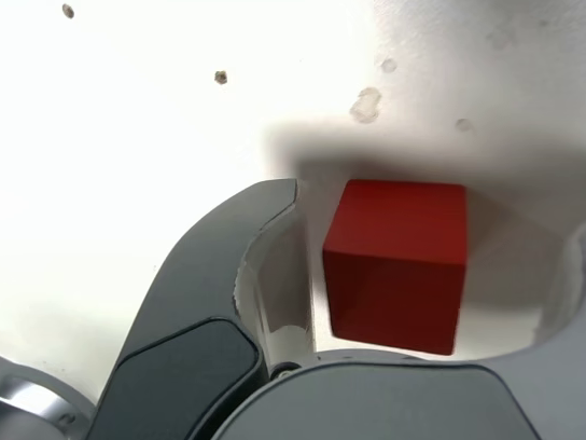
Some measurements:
Guess how far the spot at (79, 245) is from the lens. A rough figure will do. Use a full sentence.
Answer: The spot at (79, 245) lies at roughly 229 millimeters from the camera.
The red cube located at (396, 260) is how far from the camera? A rough figure will do. Use a full sentence.
Answer: From the viewpoint of this photo, the red cube located at (396, 260) is 110 millimeters away.
Let me know the depth of the white table located at (122, 125). A rough figure will do. Use a full sentence.
Answer: The z-distance from the camera to the white table located at (122, 125) is 169 millimeters.
Give me the depth of the spot at (53, 382). A rough figure will do. Use a full sentence.
Answer: The spot at (53, 382) appears at a camera distance of 354 millimeters.
I'd like the distance from the camera to the spot at (84, 100). A rough figure will do. Use a full sentence.
Answer: The estimated depth of the spot at (84, 100) from the camera is 167 millimeters.
